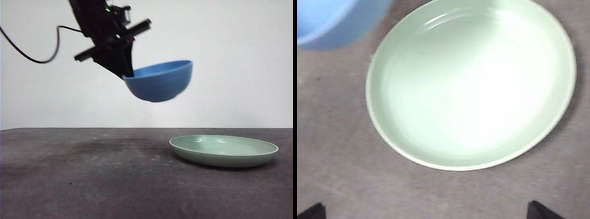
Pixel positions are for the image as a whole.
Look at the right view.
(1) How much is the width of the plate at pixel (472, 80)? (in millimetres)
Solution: It's about 202 mm across.
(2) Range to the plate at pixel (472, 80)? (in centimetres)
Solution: Estimated at 36.7 cm.
